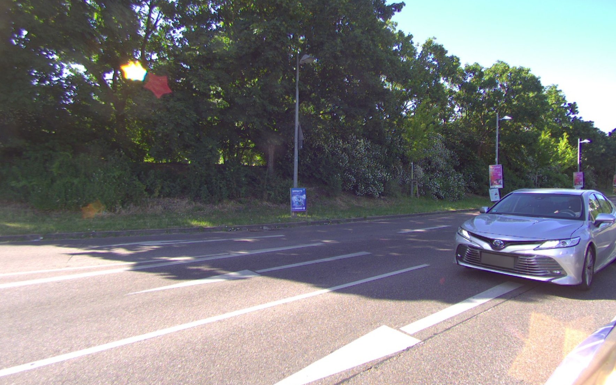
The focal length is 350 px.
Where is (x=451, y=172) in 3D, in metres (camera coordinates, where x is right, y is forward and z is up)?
(11.89, 28.88, 1.62)

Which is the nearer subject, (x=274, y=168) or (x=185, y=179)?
(x=185, y=179)

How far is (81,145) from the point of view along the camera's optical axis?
1653 centimetres

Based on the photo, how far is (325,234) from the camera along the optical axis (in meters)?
10.5

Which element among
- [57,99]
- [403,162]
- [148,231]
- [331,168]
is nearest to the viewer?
[148,231]

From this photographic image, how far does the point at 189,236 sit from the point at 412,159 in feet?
63.9

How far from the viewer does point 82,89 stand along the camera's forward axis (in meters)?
11.0

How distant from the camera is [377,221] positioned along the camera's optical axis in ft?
46.1

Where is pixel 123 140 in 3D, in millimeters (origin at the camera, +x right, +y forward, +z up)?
(-8635, 15970, 2354)

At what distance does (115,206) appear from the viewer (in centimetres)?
1212

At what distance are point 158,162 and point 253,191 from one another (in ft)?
15.8

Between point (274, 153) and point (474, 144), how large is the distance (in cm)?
2134

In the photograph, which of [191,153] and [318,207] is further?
[318,207]

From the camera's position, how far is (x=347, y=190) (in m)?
20.4

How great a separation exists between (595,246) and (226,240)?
24.6 ft

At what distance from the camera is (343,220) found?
14.0 m

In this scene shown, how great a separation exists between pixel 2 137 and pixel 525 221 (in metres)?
18.1

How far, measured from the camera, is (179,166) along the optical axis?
54.2 ft

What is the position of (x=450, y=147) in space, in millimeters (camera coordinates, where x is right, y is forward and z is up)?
(10847, 26597, 3305)

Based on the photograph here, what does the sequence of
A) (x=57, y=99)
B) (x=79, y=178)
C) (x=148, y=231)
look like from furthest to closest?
1. (x=57, y=99)
2. (x=79, y=178)
3. (x=148, y=231)

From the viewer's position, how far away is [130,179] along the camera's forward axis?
12.7 m

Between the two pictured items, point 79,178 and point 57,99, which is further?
point 57,99

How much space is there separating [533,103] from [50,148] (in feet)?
109
